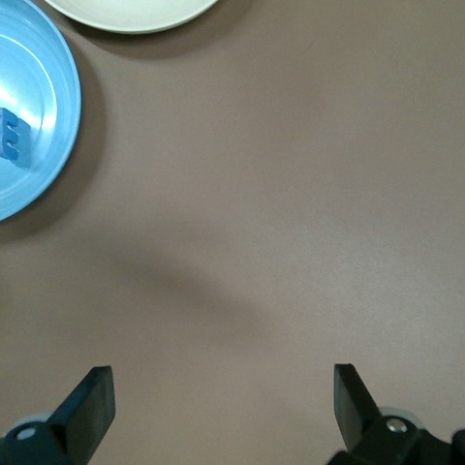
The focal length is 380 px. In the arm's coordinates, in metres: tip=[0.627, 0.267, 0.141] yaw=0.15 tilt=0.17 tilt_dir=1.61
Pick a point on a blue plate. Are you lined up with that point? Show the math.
Blue plate: at (5, 57)
Spot straight below the gripper: (231, 316)
Gap right in the picture ≈ -0.183 m
Gap up in the picture ≈ 0.215 m
Picture right, in the arm's axes = (cos(yaw), sin(yaw)) = (cos(0.15), sin(0.15)) = (0.989, 0.149)
Picture up, in the arm's axes = (-sin(yaw), cos(yaw)) = (-0.149, 0.989)
Move = gap right * picture right + gap up * picture up = -0.183 * (0.989, 0.149) + 0.215 * (-0.149, 0.989) = (-0.213, 0.185) m
Target = tip + move = (0.627, 0.267) + (-0.213, 0.185) = (0.414, 0.452) m
Length of the move = sqrt((-0.213)^2 + 0.185^2) = 0.282 m
Lined up (within 0.02 m)? 0.282 >= 0.02, so no
